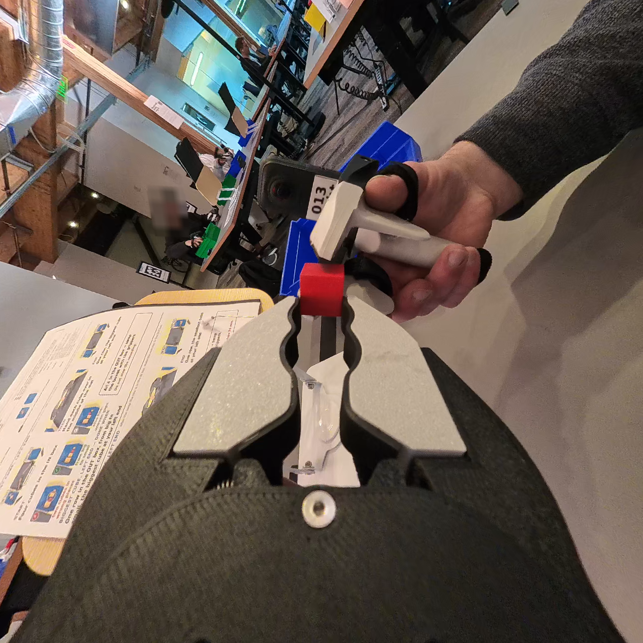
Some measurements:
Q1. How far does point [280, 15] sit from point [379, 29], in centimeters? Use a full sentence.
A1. From point [379, 29] to point [280, 15] it is 574.8 centimeters.

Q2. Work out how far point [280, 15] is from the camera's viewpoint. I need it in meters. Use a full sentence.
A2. From where the picture was taken, point [280, 15] is about 4.982 meters away.

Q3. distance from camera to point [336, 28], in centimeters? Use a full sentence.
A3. From the lens, point [336, 28] is about 124.5 centimeters away.

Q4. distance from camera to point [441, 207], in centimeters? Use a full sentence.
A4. The camera is separated from point [441, 207] by 20.2 centimeters.

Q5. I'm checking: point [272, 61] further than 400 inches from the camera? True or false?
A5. false

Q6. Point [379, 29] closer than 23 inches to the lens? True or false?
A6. false

